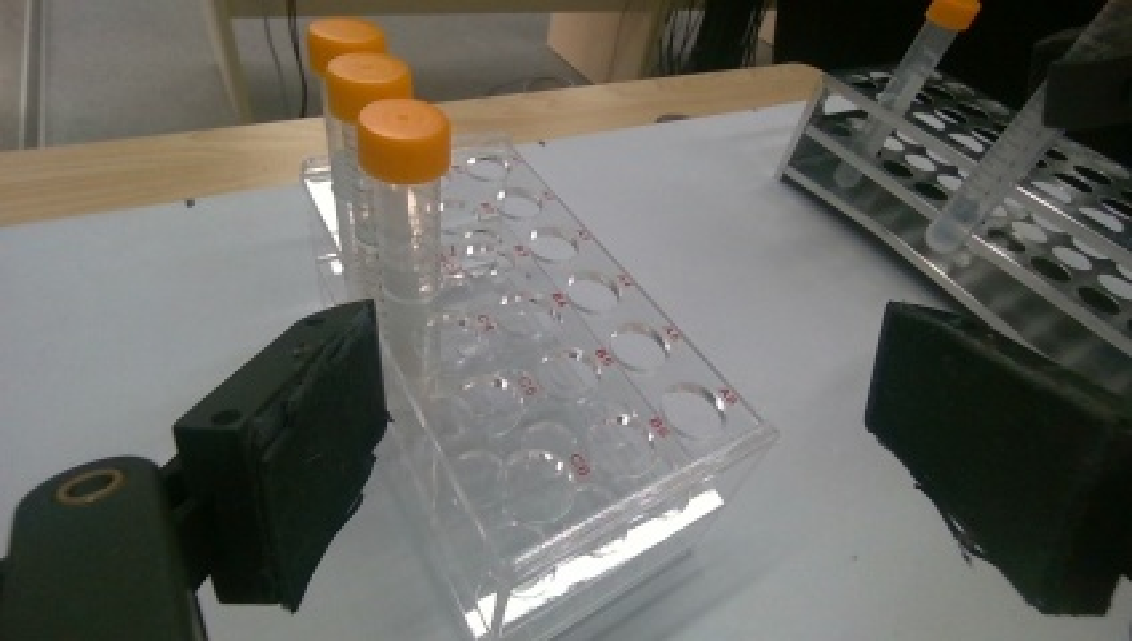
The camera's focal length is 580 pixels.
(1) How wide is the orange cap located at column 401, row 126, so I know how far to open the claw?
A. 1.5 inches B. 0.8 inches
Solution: B. 0.8 inches
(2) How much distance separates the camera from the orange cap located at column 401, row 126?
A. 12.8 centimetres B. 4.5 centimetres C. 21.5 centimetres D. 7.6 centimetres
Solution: A. 12.8 centimetres
